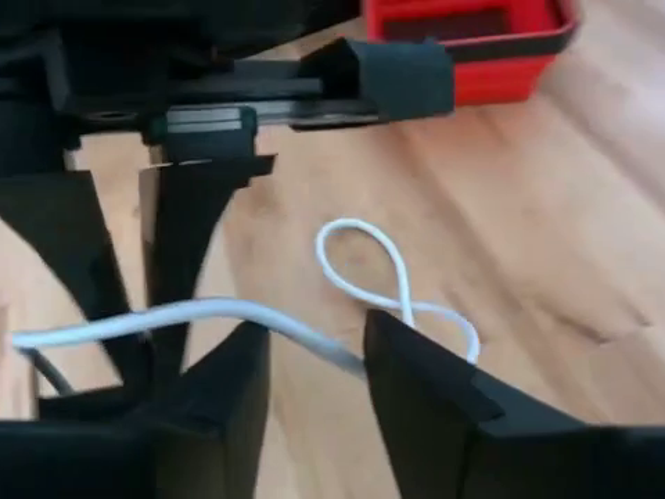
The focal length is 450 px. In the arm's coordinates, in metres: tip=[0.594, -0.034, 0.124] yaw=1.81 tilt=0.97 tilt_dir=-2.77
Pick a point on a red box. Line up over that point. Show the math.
Red box: at (504, 36)
Where the gripper would land: (355, 439)
Gap right in the image ≈ 0.103 m
Gap up in the image ≈ 0.186 m
Image right, in the arm's axes = (cos(yaw), sin(yaw)) = (cos(1.81), sin(1.81)) = (-0.237, 0.972)
Image up, in the arm's axes = (-sin(yaw), cos(yaw)) = (-0.972, -0.237)
Move = gap right · image right + gap up · image up = 0.103 · (-0.237, 0.972) + 0.186 · (-0.972, -0.237) = (-0.205, 0.056) m
Goal = tip + move = (0.594, -0.034) + (-0.205, 0.056) = (0.389, 0.022) m
Distance to move = √((-0.205)² + 0.056²) = 0.213 m
Already lined up (within 0.02 m)? 0.213 ≥ 0.02, so no
